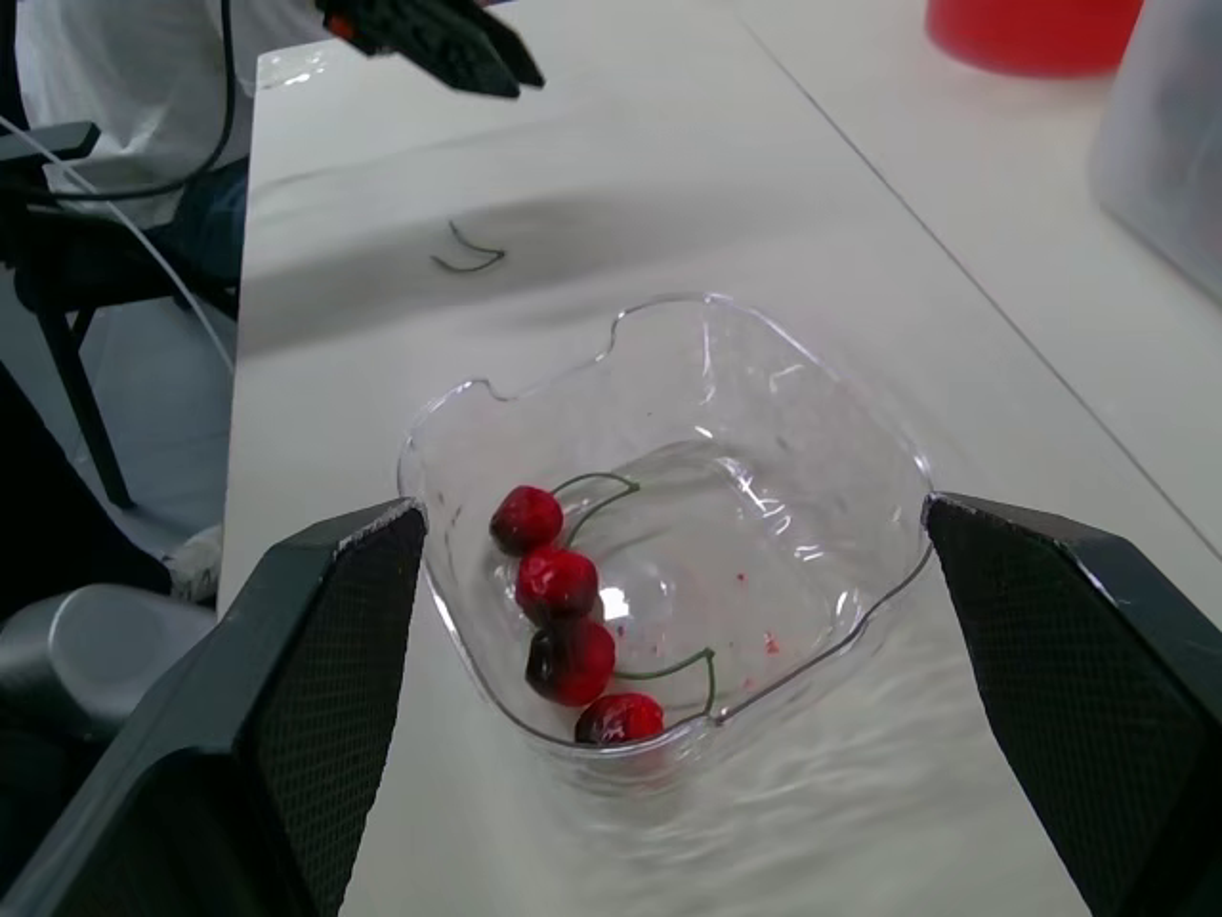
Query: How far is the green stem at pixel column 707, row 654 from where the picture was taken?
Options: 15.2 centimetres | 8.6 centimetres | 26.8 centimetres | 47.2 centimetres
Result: 26.8 centimetres
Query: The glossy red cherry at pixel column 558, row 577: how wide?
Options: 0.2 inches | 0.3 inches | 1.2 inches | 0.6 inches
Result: 1.2 inches
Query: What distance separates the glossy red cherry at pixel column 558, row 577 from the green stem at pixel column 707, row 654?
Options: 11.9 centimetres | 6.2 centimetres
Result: 6.2 centimetres
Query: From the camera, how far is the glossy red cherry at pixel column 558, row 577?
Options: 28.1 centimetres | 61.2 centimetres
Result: 28.1 centimetres
